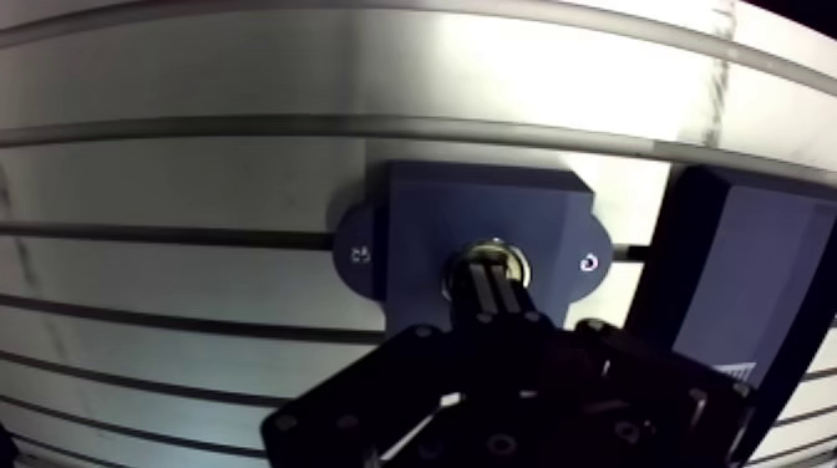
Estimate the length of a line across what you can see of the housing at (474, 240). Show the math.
Actual size ≈ 11.4 cm
Edges: (332, 253), (605, 230)
Apparent size = √((605 - 332)² + (253 - 230)²) = 274 px
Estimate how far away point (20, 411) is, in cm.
26.7
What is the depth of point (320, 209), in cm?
19.3
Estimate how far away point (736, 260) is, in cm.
19.9
